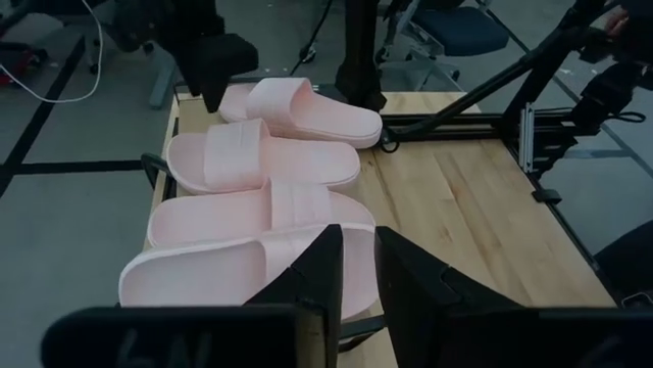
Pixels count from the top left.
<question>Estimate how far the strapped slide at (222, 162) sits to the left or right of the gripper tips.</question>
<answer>Best guess: 14.2 centimeters left.</answer>
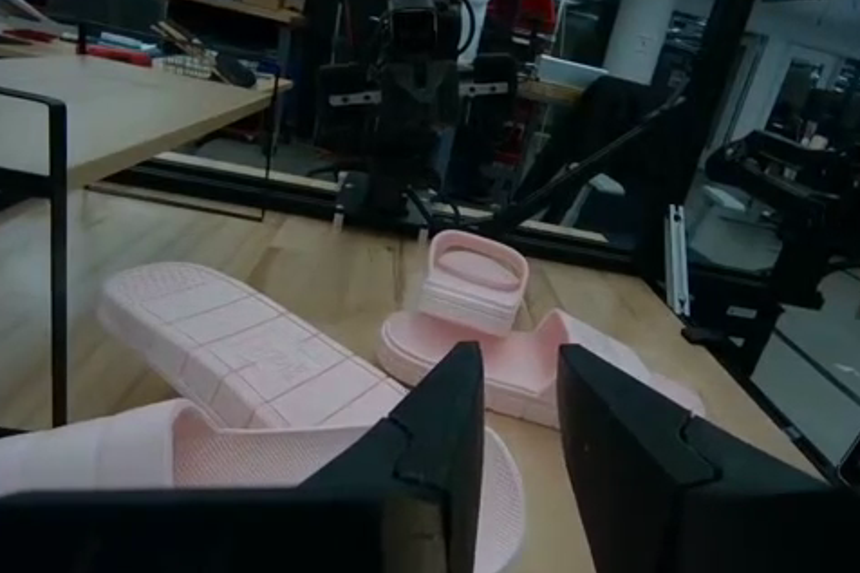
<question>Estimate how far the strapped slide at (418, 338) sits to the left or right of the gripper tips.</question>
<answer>Best guess: 4.9 centimeters left.</answer>
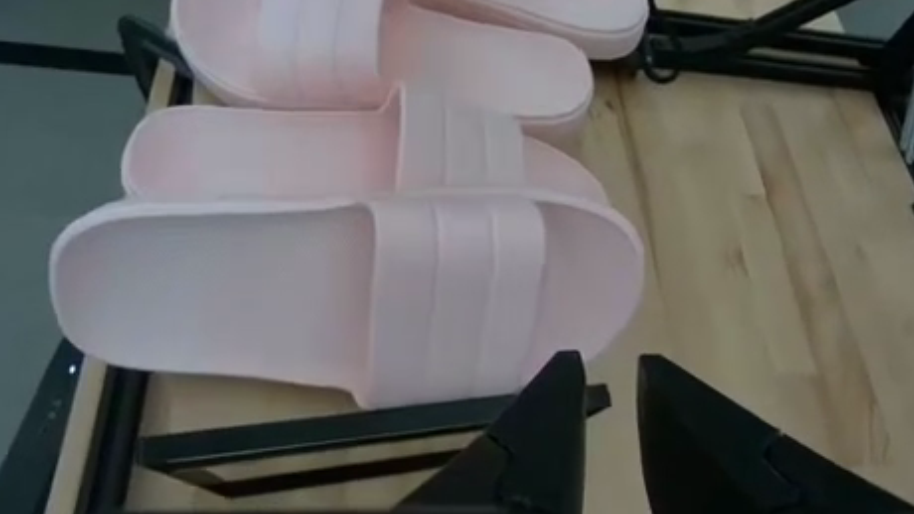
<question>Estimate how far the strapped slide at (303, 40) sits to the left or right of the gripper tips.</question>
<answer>Best guess: 15.3 centimeters left.</answer>
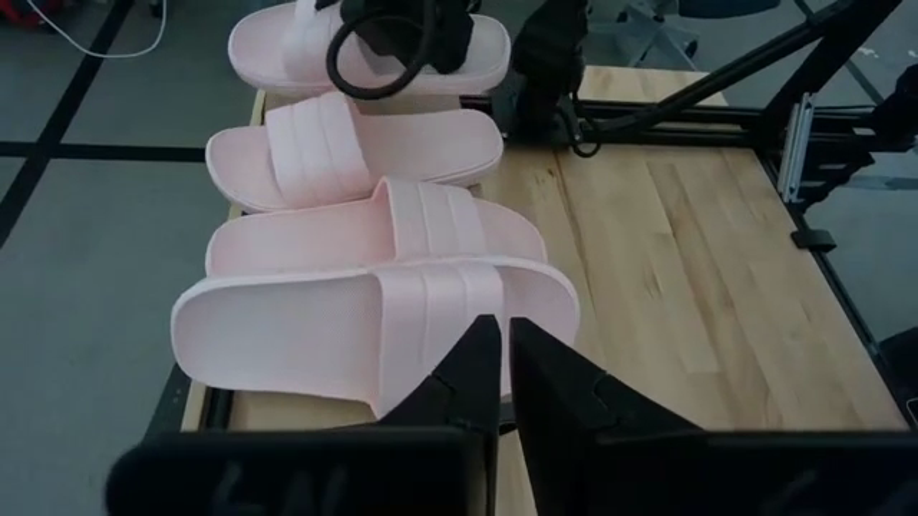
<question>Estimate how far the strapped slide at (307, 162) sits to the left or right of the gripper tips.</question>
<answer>Best guess: 13.9 centimeters left.</answer>
